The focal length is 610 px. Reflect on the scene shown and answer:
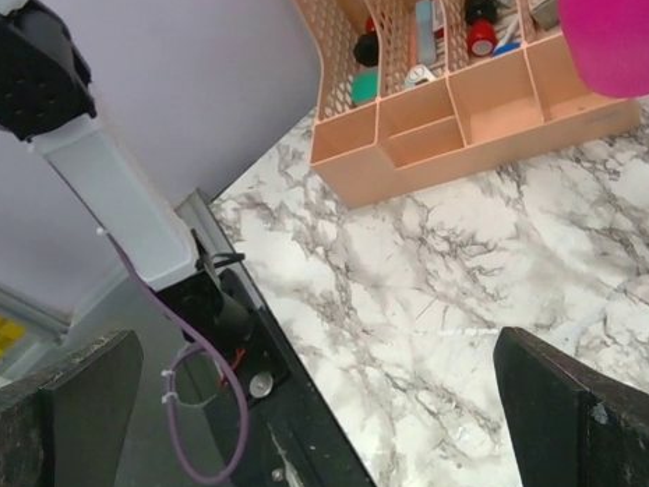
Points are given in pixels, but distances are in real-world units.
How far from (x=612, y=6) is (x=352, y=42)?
0.523 meters

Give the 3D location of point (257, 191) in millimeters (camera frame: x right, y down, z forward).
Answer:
(-92, -71, 845)

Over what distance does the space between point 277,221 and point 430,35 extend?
31.4 centimetres

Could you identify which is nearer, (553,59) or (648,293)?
(648,293)

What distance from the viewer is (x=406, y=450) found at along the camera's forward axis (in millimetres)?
530

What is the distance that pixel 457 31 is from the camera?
71.5 cm

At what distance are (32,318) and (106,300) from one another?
0.344ft

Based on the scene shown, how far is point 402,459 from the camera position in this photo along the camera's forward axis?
527 mm

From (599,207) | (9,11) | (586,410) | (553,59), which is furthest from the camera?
(553,59)

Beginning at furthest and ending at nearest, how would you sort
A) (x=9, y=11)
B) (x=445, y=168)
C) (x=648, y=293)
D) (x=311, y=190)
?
1. (x=311, y=190)
2. (x=445, y=168)
3. (x=648, y=293)
4. (x=9, y=11)

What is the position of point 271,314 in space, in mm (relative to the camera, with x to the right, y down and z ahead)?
(-62, 83, 708)

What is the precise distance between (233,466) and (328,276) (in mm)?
226

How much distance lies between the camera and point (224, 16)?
2.605 feet

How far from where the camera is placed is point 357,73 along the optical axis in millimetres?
826

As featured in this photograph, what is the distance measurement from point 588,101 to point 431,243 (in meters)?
0.216

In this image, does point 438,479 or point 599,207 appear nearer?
point 438,479

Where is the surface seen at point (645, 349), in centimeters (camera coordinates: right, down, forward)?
(25.3, 8.4, 46.6)

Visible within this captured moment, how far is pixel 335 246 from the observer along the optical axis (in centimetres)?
70.8

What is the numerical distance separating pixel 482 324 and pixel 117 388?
1.525ft

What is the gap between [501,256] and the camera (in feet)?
1.909

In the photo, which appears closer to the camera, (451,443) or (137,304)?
(451,443)

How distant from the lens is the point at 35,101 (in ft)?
1.407

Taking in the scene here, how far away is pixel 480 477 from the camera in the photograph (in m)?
0.482
